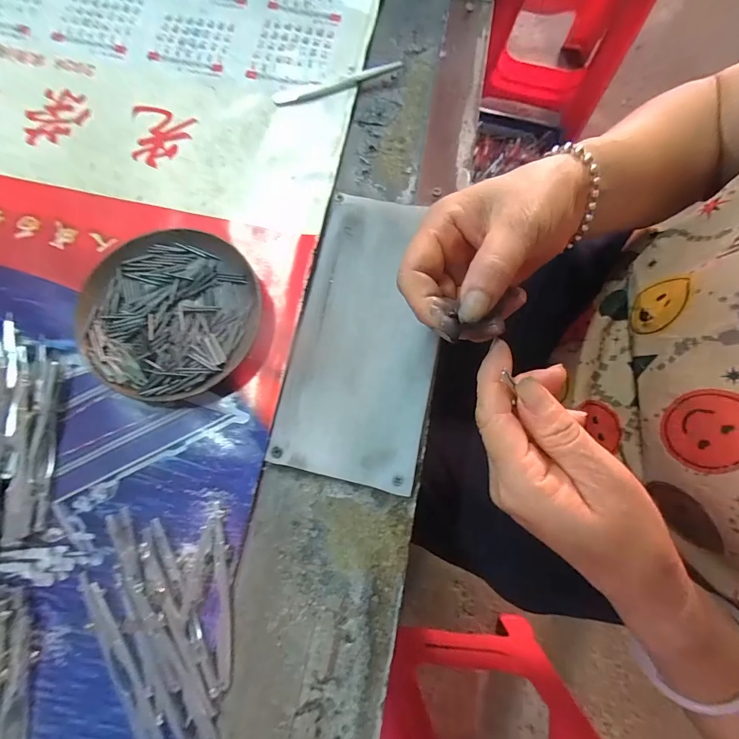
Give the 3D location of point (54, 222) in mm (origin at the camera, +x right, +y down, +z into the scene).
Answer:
(-230, -107, 282)

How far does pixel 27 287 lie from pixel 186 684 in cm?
27.5

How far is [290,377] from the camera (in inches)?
10.10

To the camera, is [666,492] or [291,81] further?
[291,81]

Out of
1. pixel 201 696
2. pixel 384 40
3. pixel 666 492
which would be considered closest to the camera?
pixel 201 696

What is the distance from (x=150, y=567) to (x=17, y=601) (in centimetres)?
8.2

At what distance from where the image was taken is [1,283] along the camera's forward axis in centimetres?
26.8

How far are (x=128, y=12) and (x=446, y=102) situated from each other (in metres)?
0.280

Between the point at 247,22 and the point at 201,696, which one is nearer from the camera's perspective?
the point at 201,696

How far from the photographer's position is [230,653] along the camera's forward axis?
227 millimetres

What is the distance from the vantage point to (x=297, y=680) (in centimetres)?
22.6

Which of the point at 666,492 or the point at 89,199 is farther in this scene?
the point at 89,199

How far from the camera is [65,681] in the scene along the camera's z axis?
8.81 inches

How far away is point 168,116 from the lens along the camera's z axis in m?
0.303

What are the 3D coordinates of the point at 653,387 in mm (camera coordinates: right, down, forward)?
(185, 12, 252)

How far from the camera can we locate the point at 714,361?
0.731 ft

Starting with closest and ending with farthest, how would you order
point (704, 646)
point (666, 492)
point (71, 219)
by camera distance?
point (704, 646) → point (666, 492) → point (71, 219)

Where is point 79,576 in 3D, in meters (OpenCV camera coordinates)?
(-0.174, 0.124, 0.232)

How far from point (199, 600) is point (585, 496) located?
0.224m

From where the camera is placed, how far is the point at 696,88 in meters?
0.294

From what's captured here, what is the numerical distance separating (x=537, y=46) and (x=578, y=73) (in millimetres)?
403

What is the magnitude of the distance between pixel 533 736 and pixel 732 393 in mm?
945

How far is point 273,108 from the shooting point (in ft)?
1.002
